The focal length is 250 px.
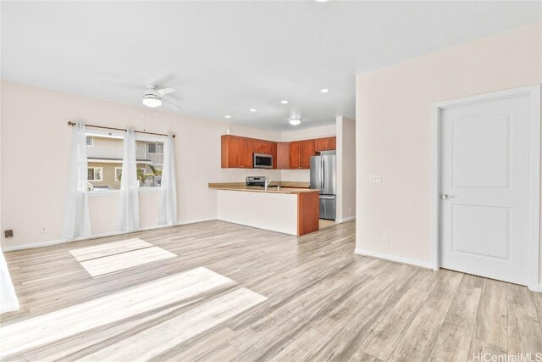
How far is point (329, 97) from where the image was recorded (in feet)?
15.8

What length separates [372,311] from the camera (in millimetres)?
2223

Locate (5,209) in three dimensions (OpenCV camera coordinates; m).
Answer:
(-4.30, 0.47, 4.04)

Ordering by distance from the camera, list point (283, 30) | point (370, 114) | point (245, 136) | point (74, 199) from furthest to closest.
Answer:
point (245, 136), point (74, 199), point (370, 114), point (283, 30)

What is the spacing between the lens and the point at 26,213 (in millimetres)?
4215

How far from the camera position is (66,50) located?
3.02 metres

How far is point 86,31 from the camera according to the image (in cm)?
262

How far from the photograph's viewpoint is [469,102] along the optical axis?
2.91m

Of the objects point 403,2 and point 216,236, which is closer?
point 403,2

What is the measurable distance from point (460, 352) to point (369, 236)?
2.09m

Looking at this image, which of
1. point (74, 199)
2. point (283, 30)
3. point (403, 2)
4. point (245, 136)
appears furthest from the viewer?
point (245, 136)

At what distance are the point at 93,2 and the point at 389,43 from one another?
3009 mm

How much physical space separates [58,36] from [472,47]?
4.63m

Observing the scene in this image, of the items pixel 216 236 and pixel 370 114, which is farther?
pixel 216 236

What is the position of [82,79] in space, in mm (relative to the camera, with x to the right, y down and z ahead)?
(-2962, -1597, 3920)

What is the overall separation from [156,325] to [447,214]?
3.45 meters

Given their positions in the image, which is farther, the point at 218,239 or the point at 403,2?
the point at 218,239

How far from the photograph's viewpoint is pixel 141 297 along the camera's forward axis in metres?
2.55

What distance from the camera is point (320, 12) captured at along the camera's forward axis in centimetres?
231

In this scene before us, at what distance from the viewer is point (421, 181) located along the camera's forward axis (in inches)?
128

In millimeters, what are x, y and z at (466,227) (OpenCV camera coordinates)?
(2371, 566, 3029)

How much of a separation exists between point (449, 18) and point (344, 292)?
2.91 meters

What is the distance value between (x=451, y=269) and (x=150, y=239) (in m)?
4.92
